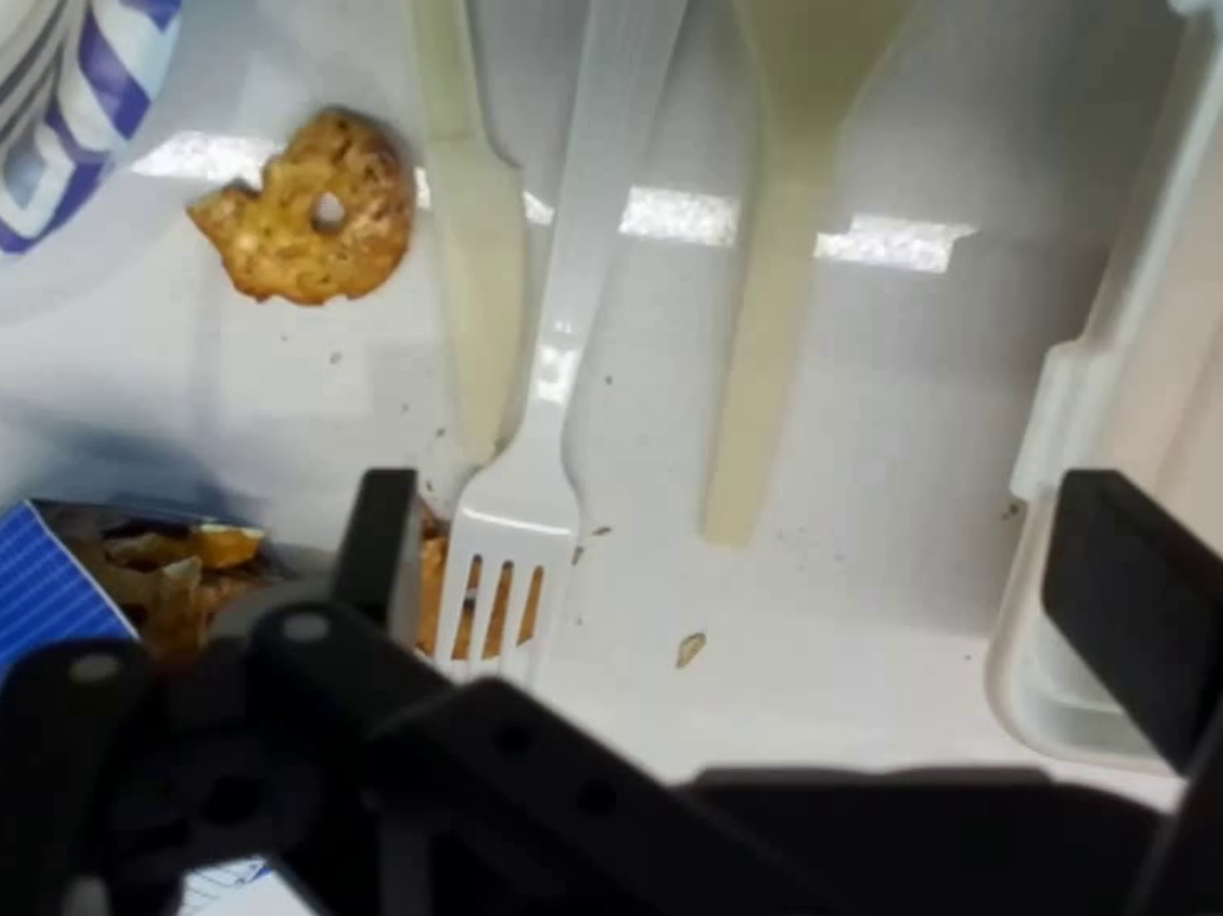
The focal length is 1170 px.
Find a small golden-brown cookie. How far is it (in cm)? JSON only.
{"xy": [305, 233], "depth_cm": 22.1}
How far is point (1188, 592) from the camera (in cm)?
12.7
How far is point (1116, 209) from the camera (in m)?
0.215
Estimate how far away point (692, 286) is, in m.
0.227
